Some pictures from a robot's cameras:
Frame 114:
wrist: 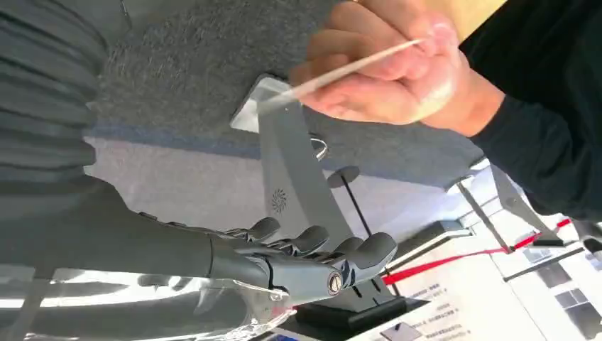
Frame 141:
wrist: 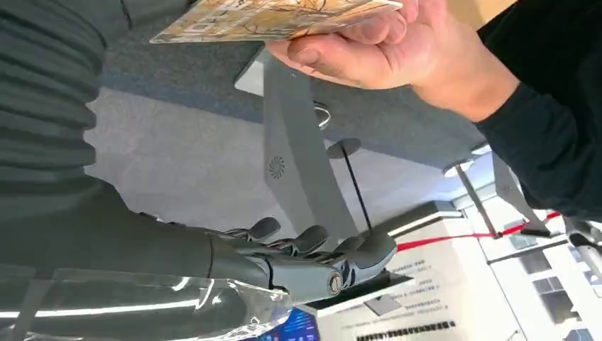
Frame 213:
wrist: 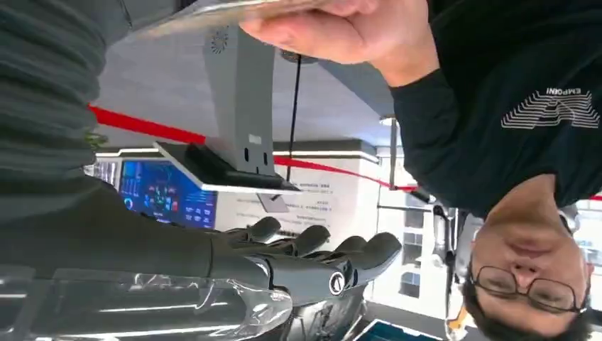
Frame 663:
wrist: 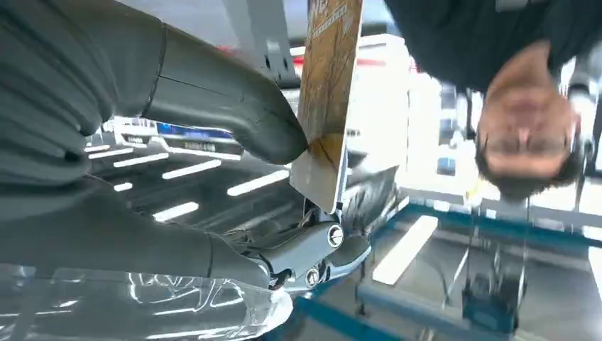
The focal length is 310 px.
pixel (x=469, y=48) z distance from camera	0.7 m
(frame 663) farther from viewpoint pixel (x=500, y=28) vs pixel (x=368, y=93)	pixel (x=368, y=93)
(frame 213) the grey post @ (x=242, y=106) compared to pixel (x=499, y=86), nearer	pixel (x=499, y=86)
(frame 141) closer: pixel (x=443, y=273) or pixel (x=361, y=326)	pixel (x=443, y=273)
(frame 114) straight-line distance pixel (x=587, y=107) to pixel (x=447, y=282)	5.1 m
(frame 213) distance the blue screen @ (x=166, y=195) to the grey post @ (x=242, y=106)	7.0 m
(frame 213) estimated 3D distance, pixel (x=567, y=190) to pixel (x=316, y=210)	5.3 m
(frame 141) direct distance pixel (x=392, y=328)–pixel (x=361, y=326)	0.6 m
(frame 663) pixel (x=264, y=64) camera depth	1.2 m
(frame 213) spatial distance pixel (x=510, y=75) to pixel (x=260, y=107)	0.8 m
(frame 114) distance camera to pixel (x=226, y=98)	1.4 m
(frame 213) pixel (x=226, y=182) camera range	1.0 m
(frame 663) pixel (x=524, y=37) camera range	0.7 m
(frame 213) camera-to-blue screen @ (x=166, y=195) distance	7.4 m
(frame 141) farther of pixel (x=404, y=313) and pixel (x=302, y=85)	pixel (x=404, y=313)
